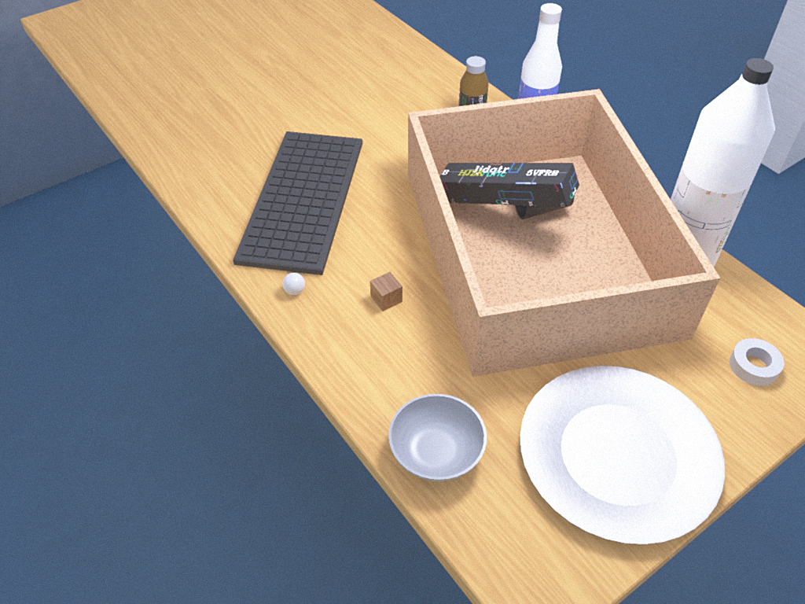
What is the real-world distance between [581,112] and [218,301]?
1086 millimetres

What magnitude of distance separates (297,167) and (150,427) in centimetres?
78.7

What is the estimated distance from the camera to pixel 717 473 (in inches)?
34.41

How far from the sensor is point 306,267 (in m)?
1.08

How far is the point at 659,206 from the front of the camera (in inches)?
40.33

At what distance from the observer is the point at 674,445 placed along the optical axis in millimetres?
910

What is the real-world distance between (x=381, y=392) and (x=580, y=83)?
1.90 metres

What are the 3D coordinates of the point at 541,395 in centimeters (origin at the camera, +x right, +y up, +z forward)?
(17.0, -11.4, 94.2)

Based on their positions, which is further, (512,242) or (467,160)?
(467,160)

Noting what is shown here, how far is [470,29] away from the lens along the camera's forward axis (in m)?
2.77

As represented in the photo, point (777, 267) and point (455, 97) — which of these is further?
point (777, 267)

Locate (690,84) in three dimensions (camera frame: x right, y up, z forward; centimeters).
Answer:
(95.4, 72.0, 255.0)

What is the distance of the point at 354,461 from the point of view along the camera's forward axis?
164.4cm

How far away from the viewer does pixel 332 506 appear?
1.58 metres

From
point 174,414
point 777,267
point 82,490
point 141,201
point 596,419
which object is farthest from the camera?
point 141,201

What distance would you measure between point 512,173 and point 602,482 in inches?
17.33

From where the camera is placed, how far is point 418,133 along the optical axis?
111.1 centimetres

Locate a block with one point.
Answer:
(386, 291)
